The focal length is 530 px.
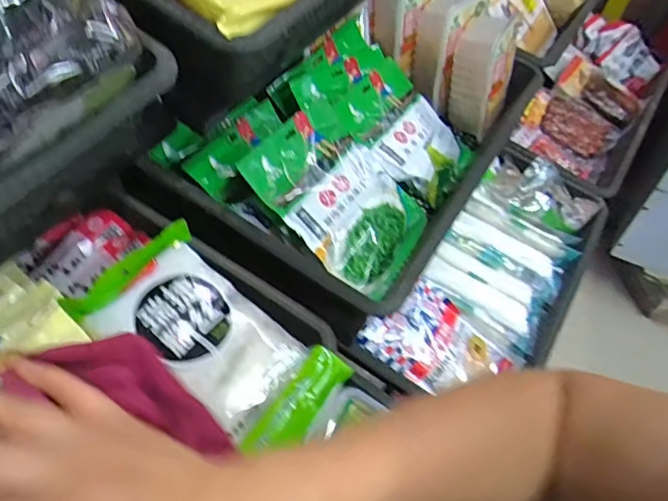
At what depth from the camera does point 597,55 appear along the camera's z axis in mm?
1364

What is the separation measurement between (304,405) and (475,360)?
1.479 feet

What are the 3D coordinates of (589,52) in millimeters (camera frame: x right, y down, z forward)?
(629, -490, 1349)

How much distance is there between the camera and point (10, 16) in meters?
0.327

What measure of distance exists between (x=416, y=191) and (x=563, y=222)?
1.323ft

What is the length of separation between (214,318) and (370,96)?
18.15 inches

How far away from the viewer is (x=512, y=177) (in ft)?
3.555

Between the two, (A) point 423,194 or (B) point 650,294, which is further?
(B) point 650,294

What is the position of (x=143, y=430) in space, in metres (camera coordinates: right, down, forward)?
(-0.091, 0.085, 0.249)

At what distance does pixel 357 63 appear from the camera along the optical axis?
2.721 ft

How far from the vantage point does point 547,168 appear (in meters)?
1.053

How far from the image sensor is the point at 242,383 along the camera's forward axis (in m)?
0.496

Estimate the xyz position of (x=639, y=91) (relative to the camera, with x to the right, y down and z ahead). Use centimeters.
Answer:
(73.0, -37.9, 131.2)

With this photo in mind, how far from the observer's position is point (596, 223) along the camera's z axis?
107.3 cm

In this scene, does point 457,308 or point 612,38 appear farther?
point 612,38

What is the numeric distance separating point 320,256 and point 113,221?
25.2 cm

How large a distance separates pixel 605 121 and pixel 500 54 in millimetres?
625

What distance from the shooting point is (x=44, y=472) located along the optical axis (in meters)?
0.205

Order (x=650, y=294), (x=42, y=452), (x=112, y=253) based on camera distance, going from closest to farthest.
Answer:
(x=42, y=452), (x=112, y=253), (x=650, y=294)

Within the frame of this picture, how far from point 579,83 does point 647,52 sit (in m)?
0.207

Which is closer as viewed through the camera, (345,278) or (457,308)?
(345,278)

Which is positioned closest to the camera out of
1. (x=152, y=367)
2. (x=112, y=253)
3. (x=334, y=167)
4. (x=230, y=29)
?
(x=152, y=367)

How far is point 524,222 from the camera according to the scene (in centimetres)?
102.0
